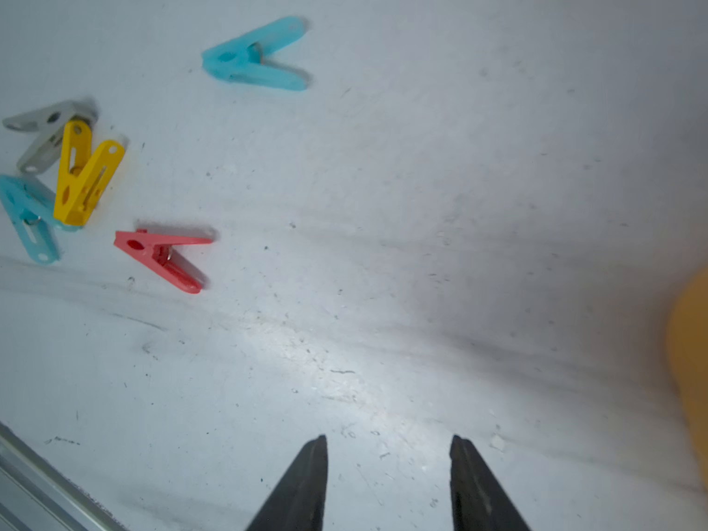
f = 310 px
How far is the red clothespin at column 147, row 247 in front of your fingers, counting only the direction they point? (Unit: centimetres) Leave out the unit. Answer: 10.9
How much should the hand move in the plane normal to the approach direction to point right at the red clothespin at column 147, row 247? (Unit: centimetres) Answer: left 14.5, then up 2.1
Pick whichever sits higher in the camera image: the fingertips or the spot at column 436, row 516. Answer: the fingertips
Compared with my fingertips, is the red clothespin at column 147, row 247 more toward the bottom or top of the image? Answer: top
